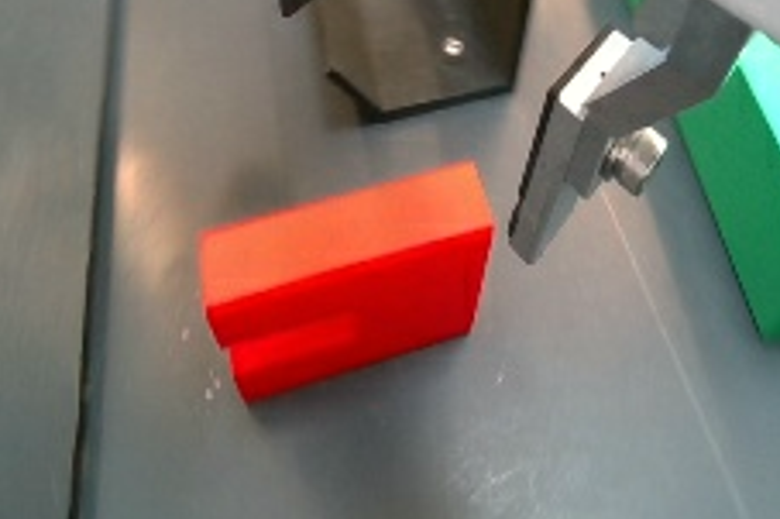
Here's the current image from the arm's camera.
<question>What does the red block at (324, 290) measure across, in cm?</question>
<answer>approximately 6.2 centimetres</answer>
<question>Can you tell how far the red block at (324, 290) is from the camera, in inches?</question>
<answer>approximately 7.3 inches</answer>
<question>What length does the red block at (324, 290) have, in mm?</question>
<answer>approximately 98 millimetres</answer>
